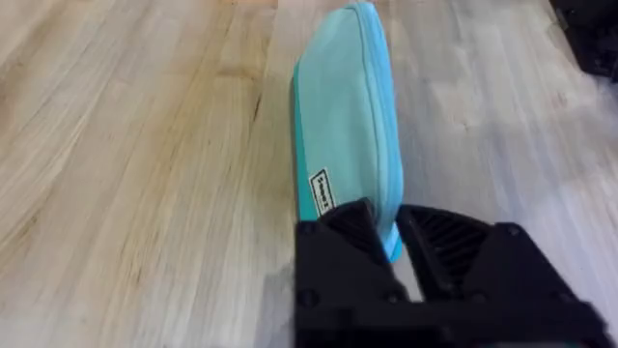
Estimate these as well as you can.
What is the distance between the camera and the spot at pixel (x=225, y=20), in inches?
Roughly 15.1in.
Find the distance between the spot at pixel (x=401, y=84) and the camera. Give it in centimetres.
Roughly 37.3cm.
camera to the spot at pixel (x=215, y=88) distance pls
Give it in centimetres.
Roughly 33.5cm.
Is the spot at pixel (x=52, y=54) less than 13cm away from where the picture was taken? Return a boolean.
False
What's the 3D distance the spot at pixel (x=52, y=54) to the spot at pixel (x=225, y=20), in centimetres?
Roughly 16.8cm.
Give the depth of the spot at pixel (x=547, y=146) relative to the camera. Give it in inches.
Roughly 14.1in.
